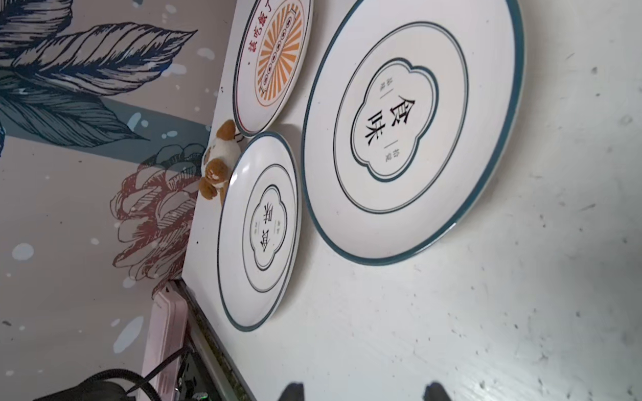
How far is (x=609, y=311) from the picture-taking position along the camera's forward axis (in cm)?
11.5

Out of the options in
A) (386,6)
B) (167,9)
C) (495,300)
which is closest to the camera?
(495,300)

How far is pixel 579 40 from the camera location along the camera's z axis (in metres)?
0.136

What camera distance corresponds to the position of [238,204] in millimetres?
399

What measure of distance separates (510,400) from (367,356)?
92 mm

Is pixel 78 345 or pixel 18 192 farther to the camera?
pixel 78 345

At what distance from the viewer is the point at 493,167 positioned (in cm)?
14.1

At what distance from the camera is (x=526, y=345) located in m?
0.137

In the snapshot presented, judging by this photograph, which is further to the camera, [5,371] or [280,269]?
[5,371]

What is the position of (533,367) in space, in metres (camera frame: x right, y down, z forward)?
(0.089, 0.065, 0.133)

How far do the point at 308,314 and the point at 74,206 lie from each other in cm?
47.7

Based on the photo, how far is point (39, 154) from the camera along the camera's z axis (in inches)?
21.53

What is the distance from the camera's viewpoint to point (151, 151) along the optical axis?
2.011 ft

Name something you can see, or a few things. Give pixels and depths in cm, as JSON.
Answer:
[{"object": "orange sunburst plate", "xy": [273, 45], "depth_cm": 40.1}, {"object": "brown panda coaster", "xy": [220, 155], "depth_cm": 41.5}]

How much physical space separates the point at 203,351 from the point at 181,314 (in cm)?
7.5

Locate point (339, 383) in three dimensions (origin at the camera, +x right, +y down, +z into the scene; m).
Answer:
(0.014, 0.117, 0.233)

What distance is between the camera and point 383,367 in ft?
0.664

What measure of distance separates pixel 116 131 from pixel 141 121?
3.8 cm
